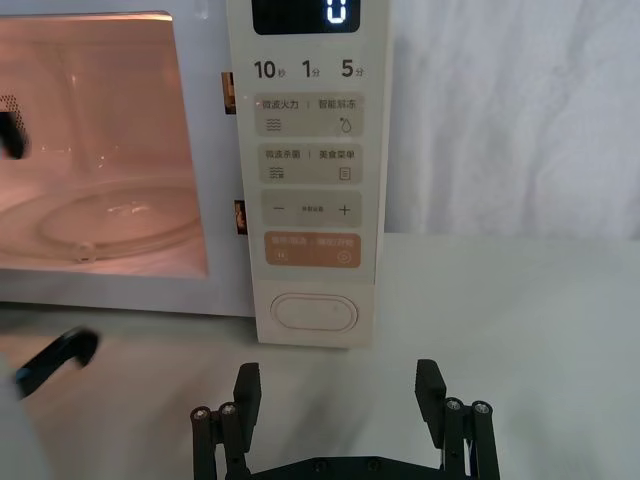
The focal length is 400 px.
1. Judging from the image, how far is the point at (587, 458) from the button at (315, 313)? Round it. Tell me briefly.
Around 17 centimeters.
2. Report the depth value at the button at (315, 313). Round it. Tell me briefly.
26 centimeters or so.
3. The point at (152, 61) and the point at (208, 295): distance? Round it. Tell me briefly.
35 centimeters or so.
4. Depth reading at the point at (587, 458)? Round it. Tell me briefly.
The depth is 21 centimeters.
